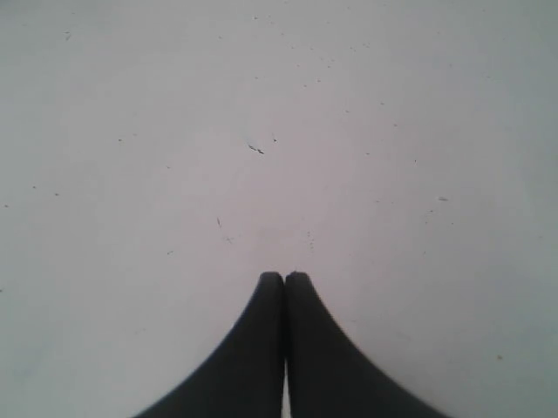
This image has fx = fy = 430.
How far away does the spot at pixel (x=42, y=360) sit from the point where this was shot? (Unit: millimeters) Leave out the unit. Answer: 226
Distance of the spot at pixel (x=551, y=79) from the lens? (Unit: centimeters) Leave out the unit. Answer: 35.9
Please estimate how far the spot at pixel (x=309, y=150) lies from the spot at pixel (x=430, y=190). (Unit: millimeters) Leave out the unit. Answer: 90
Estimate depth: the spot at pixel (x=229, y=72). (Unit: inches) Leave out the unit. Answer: 15.4
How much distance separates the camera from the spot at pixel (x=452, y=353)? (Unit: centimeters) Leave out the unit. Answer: 21.8
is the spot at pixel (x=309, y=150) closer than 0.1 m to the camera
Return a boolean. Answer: false
